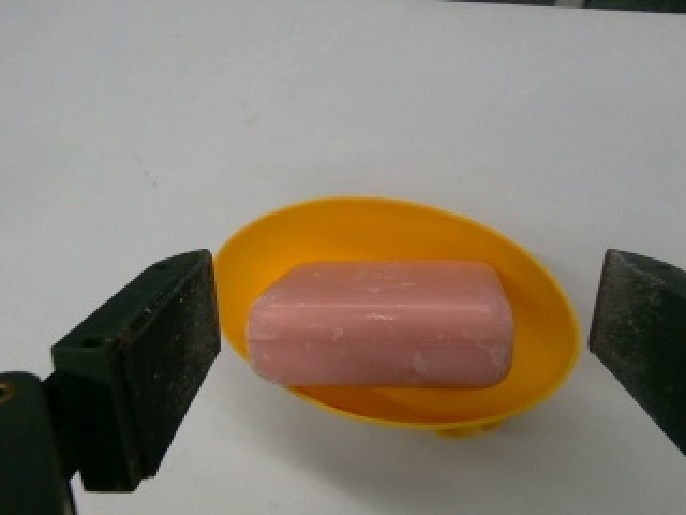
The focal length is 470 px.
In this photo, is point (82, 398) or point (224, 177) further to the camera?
point (224, 177)

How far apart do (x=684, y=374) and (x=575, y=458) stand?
4.42 inches

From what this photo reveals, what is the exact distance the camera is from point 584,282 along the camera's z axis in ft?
0.632

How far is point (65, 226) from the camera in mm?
293

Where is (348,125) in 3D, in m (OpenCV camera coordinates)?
(0.003, -0.077, 0.272)

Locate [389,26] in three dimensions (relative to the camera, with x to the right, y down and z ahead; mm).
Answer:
(31, -152, 304)

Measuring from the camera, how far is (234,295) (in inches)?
7.02

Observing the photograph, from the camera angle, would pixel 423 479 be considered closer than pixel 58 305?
Yes

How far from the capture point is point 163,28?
0.371m

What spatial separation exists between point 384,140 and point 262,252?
11.2cm

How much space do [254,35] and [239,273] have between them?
229 mm

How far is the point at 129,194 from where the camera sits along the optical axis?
292 mm

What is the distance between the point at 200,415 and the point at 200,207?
0.118 m

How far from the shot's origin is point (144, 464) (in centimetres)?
7.0

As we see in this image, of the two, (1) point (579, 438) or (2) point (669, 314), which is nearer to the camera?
(2) point (669, 314)

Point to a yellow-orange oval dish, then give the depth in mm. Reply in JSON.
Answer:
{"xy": [545, 312], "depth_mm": 141}

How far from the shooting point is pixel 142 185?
0.292 m

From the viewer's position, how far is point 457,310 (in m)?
0.126
